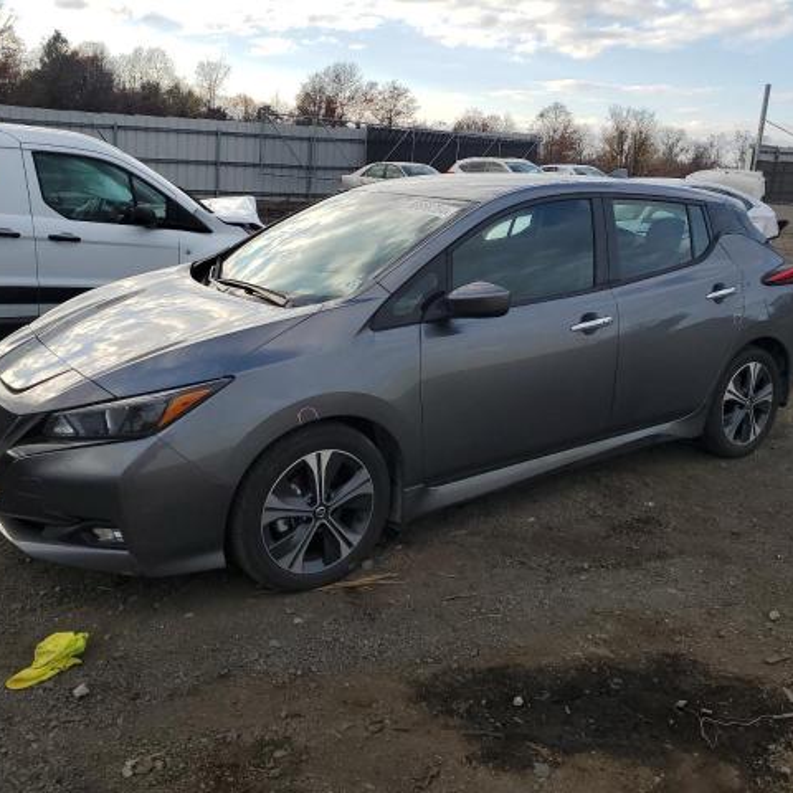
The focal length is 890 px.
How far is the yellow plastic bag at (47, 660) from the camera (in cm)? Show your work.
Endpoints: (5, 682), (89, 637)
True size ≈ 33.1 cm
Size in the image = √((89 - 5)² + (682 - 637)²) = 95 px
Depth = focal length × true size / size in the image = 890 × 33.1 / 95 = 310.1 cm
